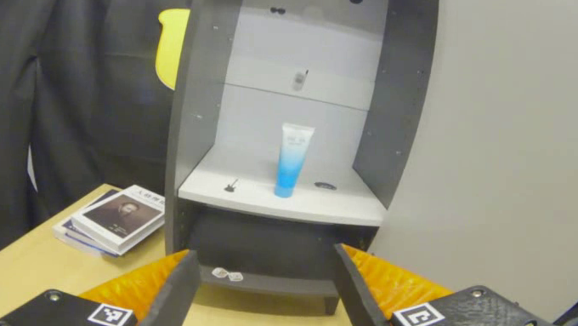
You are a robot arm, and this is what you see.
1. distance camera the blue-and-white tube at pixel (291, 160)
463 mm or so.
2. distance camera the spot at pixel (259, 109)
665 mm or so.
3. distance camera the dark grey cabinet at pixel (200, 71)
387 mm or so.
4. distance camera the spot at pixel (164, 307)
91 mm or so.
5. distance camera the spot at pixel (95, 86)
756 mm or so.
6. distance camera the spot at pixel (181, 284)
117 mm or so.
